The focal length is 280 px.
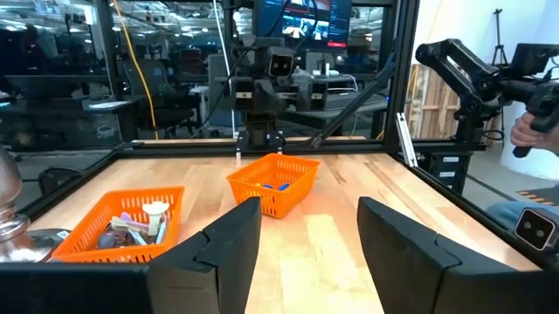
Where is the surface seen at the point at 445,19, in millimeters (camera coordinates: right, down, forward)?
(1644, -1412, 2809)

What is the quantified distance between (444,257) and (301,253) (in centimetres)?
33.9

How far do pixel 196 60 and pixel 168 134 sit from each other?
997mm

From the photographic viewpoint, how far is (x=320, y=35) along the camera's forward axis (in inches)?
55.55

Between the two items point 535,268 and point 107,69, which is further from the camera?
point 107,69

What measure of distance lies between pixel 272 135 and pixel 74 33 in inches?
127.16

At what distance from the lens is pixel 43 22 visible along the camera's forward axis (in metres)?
2.762

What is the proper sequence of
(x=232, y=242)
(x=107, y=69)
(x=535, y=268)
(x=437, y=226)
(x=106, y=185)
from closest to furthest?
(x=232, y=242) → (x=535, y=268) → (x=437, y=226) → (x=106, y=185) → (x=107, y=69)

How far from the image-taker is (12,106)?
6.372 feet

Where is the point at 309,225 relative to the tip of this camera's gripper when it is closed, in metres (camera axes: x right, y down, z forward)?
(0.034, 0.085, 0.340)

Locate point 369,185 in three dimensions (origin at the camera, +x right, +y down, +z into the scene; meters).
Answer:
(0.182, 0.053, 0.593)

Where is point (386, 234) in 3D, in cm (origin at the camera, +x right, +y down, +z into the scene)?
(3.0, 2.1, 8.1)

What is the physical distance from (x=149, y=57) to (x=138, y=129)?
3.758 feet

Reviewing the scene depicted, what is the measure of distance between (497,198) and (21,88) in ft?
12.403

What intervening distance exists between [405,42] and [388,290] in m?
0.738

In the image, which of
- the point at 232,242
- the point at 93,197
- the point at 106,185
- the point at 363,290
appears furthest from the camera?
the point at 106,185

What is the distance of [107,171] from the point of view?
65.6 cm

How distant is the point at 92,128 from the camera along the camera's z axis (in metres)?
2.464

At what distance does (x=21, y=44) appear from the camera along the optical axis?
8.690 ft

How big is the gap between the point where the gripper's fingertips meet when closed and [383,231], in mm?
33

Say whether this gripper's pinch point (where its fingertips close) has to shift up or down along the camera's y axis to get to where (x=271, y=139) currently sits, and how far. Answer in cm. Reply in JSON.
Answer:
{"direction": "up", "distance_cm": 7.4}

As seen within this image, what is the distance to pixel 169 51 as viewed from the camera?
3105mm

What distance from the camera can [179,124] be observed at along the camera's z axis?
9.085 feet

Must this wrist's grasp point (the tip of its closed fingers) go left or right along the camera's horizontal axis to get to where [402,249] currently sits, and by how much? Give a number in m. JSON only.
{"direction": "right", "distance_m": 0.021}

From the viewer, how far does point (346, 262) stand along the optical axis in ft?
1.208

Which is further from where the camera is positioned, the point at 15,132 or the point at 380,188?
the point at 15,132

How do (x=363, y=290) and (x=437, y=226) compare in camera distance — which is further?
(x=437, y=226)
